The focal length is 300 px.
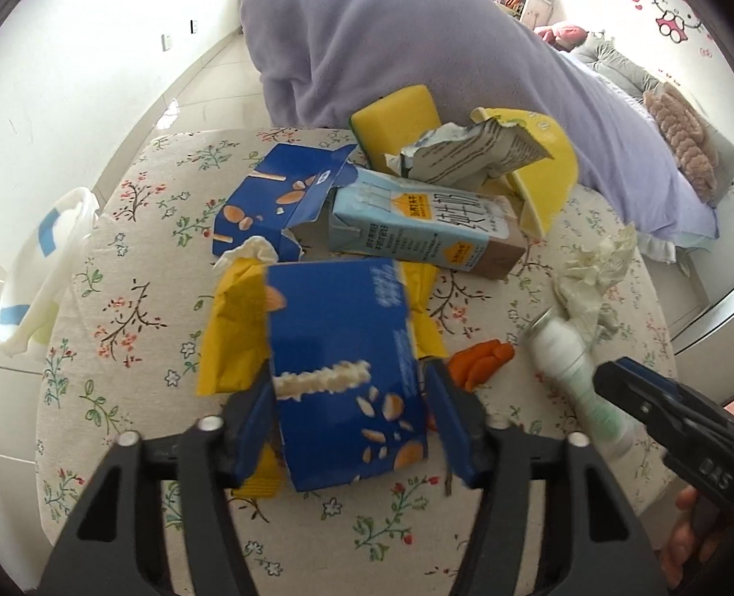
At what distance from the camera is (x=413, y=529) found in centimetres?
11.0

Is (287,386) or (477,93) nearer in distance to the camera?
(287,386)

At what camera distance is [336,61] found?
20.9cm

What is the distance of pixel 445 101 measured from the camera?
223 mm

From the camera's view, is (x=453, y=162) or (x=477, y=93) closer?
(x=453, y=162)

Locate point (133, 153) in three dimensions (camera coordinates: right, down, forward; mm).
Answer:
(-747, -466, 641)

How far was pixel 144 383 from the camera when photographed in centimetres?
11.9

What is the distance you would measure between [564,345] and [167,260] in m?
0.247

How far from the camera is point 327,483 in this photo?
0.312 ft

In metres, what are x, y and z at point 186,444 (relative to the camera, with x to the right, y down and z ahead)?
(-0.048, 0.040, 0.061)

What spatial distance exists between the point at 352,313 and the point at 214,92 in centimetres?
135.0

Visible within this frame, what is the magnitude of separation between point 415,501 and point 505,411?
0.233 feet

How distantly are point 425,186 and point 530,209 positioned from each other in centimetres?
8.9

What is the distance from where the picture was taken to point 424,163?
164 millimetres

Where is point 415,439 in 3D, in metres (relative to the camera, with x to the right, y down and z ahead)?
(0.020, 0.057, 0.109)

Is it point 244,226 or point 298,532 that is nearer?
point 298,532

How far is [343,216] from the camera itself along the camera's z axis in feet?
0.495

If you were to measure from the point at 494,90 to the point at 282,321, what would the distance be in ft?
0.925

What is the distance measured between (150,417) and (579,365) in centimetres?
23.6

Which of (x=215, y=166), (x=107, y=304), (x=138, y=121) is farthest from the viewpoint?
(x=138, y=121)

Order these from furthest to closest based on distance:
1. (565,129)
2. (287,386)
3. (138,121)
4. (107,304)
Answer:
(138,121), (565,129), (107,304), (287,386)

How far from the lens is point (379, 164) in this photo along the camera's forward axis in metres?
0.194

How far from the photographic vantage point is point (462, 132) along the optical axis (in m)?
0.137
